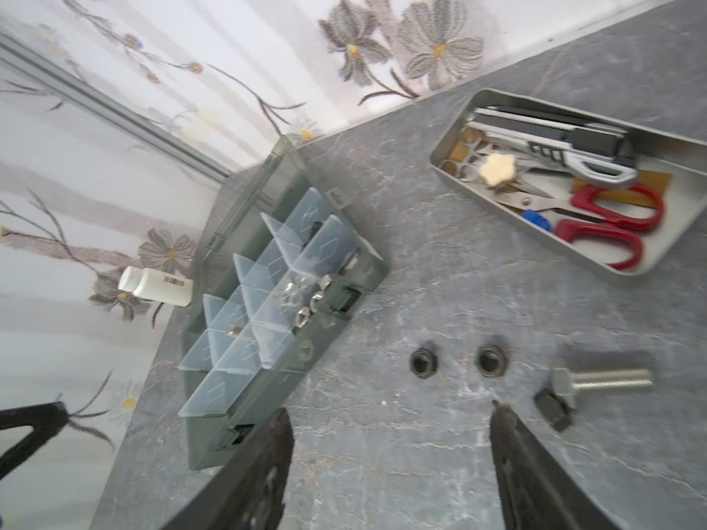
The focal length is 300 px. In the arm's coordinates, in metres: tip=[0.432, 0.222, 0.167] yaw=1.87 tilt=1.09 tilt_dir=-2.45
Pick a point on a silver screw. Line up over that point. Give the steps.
Silver screw: pixel (632, 378)
Spot straight below the gripper: (520, 425)
Error right in the image ≈ 0.069 m
Error up in the image ≈ 0.021 m
Image right, in the arm's axes = (cos(yaw), sin(yaw)) = (cos(1.87), sin(1.87)) = (-0.295, 0.956)
Image up, in the arm's axes = (-sin(yaw), cos(yaw)) = (-0.956, -0.295)
Move = error right × image right + error up × image up = 0.069 × (-0.295, 0.956) + 0.021 × (-0.956, -0.295) = (-0.040, 0.060) m
New position = tip + move = (0.432, 0.222) + (-0.040, 0.060) = (0.392, 0.282) m
Distance to move = √((-0.040)² + 0.060²) = 0.072 m
Already lined up (within 0.02 m)? 0.072 ≥ 0.02, so no
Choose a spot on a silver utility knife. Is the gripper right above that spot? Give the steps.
Silver utility knife: pixel (591, 148)
Spot straight below the gripper: (520, 425)
Error right in the image ≈ 0.091 m
Error up in the image ≈ 0.162 m
Image right, in the arm's axes = (cos(yaw), sin(yaw)) = (cos(1.87), sin(1.87)) = (-0.295, 0.956)
Image up, in the arm's axes = (-sin(yaw), cos(yaw)) = (-0.956, -0.295)
Move = error right × image right + error up × image up = 0.091 × (-0.295, 0.956) + 0.162 × (-0.956, -0.295) = (-0.182, 0.039) m
New position = tip + move = (0.432, 0.222) + (-0.182, 0.039) = (0.250, 0.261) m
Distance to move = √((-0.182)² + 0.039²) = 0.186 m
Lined up (within 0.02 m)? 0.186 ≥ 0.02, so no
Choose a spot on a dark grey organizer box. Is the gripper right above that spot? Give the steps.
Dark grey organizer box: pixel (261, 263)
Spot straight below the gripper: (520, 425)
Error right in the image ≈ -0.260 m
Error up in the image ≈ 0.169 m
Image right, in the arm's axes = (cos(yaw), sin(yaw)) = (cos(1.87), sin(1.87)) = (-0.295, 0.956)
Image up, in the arm's axes = (-sin(yaw), cos(yaw)) = (-0.956, -0.295)
Move = error right × image right + error up × image up = -0.260 × (-0.295, 0.956) + 0.169 × (-0.956, -0.295) = (-0.085, -0.298) m
New position = tip + move = (0.432, 0.222) + (-0.085, -0.298) = (0.347, -0.076) m
Distance to move = √((-0.085)² + (-0.298)²) = 0.310 m
Lined up (within 0.02 m)? 0.310 ≥ 0.02, so no
